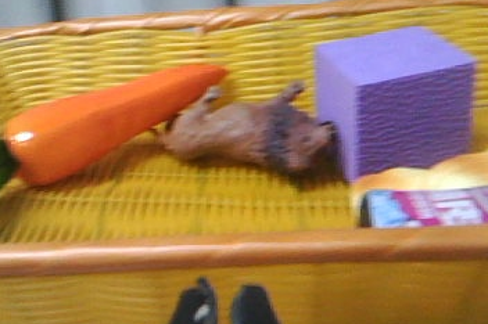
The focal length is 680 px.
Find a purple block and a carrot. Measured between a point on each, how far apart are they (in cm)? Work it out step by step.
Purple block: at (394, 89), depth ≈ 31.7 cm
Carrot: at (51, 140), depth ≈ 34.5 cm
Offset across the image ≈ 16.8 cm
Depth offset = 34.5 − 31.7 = 2.8 cm
Straight-line distance = √(offset across the image² + depth offset²) = √(16.8² + 2.8²) = 17.0 cm
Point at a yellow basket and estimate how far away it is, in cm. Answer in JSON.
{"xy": [79, 265], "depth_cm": 18.6}
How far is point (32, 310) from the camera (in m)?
0.211
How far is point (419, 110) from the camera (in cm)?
32.4
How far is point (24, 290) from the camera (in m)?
0.200
